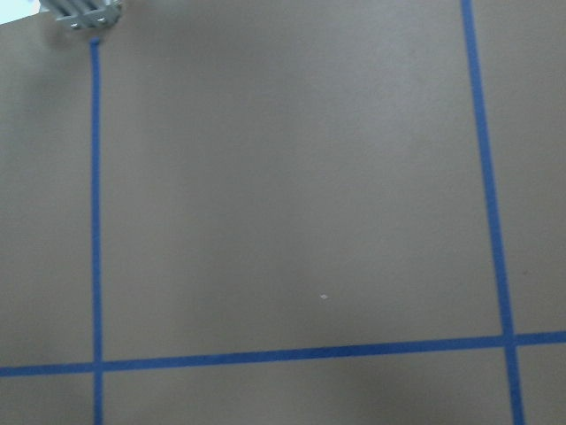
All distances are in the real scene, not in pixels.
Prompt: Please estimate how far point column 526, row 93 lies from point column 92, row 194. No need to be exact.
Response: Roughly 46 cm in a straight line.

Prompt: Quick one: point column 526, row 93 nearer the lens than point column 92, row 194? Return a boolean.
Response: True

Prompt: How far apart, point to point, are point column 435, row 267 and point column 223, row 345? No need to be exact.
Response: The distance is about 22 cm.

Prompt: What's the camera depth reading for point column 80, row 34? No need to be exact.
Response: Its depth is about 48 cm.

Prompt: Estimate depth: point column 115, row 321. No need to be exact.
Response: I'd say 42 cm.

Prompt: What distance is point column 84, row 191 from the camera at? No need to be exact.
Response: About 45 cm.

